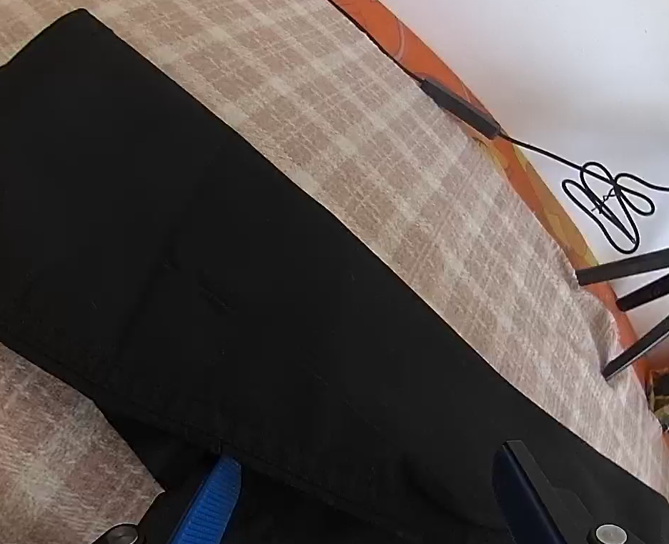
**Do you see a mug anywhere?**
No

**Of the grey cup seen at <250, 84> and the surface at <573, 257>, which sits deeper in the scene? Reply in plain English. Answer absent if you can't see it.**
absent

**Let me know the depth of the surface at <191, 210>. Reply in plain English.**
I'd estimate 5.4 inches.

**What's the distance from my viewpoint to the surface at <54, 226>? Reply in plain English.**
It's roughly 4.3 inches from the lens.

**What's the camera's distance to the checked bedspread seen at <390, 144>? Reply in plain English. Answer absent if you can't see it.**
About 9.6 inches.

